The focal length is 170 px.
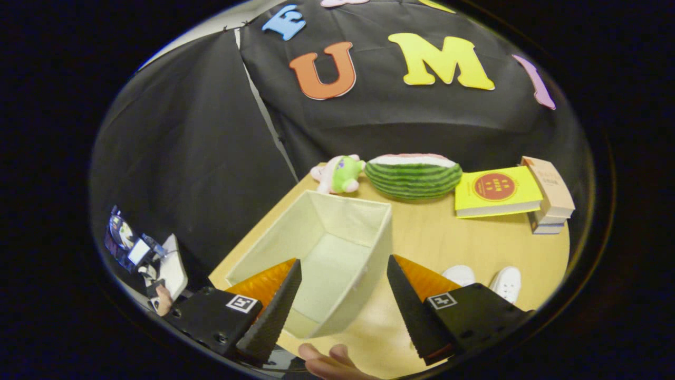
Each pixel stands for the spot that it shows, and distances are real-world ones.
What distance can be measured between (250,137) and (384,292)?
3.154 ft

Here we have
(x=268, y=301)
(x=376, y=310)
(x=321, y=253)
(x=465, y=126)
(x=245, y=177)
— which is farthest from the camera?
(x=245, y=177)

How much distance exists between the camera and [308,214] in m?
0.38

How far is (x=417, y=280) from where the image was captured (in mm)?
92

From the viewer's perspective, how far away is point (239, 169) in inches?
30.36

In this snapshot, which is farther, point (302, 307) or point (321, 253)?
point (321, 253)

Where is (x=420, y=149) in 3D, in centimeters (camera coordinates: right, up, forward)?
(30.9, 19.4, 60.1)

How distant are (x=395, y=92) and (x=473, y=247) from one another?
619 mm

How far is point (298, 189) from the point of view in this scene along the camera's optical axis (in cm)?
69.1

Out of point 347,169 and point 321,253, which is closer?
point 321,253

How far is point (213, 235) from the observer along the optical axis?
2.222 feet

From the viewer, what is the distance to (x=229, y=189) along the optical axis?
741mm

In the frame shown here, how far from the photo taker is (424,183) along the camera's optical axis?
1.328 feet

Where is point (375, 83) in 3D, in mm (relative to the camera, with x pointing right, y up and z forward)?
(126, 471, 504)

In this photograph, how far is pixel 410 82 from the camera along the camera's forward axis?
17.53 inches

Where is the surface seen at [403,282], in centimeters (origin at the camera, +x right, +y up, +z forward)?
(4.2, -7.2, 9.5)

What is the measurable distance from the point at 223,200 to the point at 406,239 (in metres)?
0.85

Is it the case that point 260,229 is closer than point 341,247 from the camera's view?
No

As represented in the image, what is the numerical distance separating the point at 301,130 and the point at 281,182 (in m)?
0.39

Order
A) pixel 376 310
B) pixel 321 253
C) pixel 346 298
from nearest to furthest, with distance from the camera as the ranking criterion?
pixel 346 298 < pixel 376 310 < pixel 321 253

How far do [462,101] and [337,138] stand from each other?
22.36 inches

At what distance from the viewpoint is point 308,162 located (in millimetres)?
912

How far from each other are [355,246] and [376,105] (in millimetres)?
569
